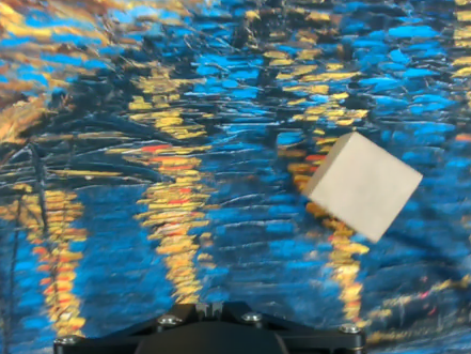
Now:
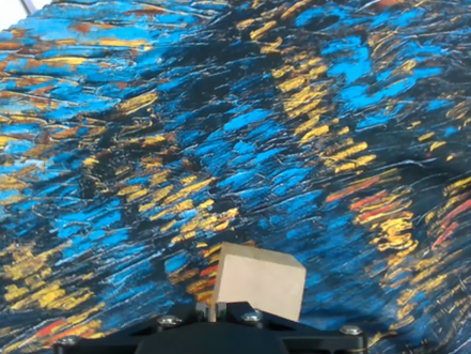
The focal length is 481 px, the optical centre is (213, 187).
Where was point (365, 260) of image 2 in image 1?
[467, 209]
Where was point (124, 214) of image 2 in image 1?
[262, 74]
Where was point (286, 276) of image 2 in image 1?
[400, 175]
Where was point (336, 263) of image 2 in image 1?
[439, 200]
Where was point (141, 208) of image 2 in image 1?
[280, 75]
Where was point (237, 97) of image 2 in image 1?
[413, 8]
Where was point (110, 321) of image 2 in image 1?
[210, 165]
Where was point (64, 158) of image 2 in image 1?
[231, 2]
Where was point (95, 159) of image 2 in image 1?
[258, 14]
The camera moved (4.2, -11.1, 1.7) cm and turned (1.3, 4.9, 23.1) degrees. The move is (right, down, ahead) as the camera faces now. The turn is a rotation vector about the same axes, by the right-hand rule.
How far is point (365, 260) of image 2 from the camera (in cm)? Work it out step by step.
In image 1: (467, 209)
Lens distortion: small
Without the rotation = (467, 209) rotated by (-1.3, -4.9, -23.1) degrees = (408, 129)
Shift in y = 129 - 260 = -131 px
Pixels from centre = 129 - 187 = -58 px
Depth = (focal length * move down - pixels from centre * move ahead) / shift = (481 * (-11.1) - (-58) * 1.7) / (-131) = (-5339.1 - (-98.6)) / (-131) = -5240.5 / (-131) = 40.0 cm
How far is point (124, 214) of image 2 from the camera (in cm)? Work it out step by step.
In image 1: (262, 74)
Lens distortion: small
Without the rotation = (262, 74) rotated by (-1.3, -4.9, -23.1) degrees = (176, 83)
Shift in y = 83 - 214 = -131 px
Pixels from centre = 83 - 187 = -104 px
Depth = (focal length * move down - pixels from centre * move ahead) / shift = (481 * (-11.1) - (-104) * 1.7) / (-131) = (-5339.1 - (-176.8)) / (-131) = -5162.3 / (-131) = 39.4 cm
